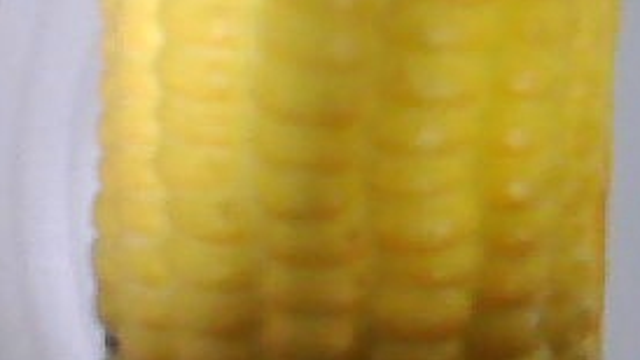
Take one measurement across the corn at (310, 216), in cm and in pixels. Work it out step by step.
Physical size ~ 4.1 cm
Edge pixels: (96, 207), (600, 229)
Size in pixels = sqrt((600 - 96)**2 + (229 - 207)**2) = 504 px
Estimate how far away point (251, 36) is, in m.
0.086
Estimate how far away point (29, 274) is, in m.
0.207
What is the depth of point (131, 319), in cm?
9.2
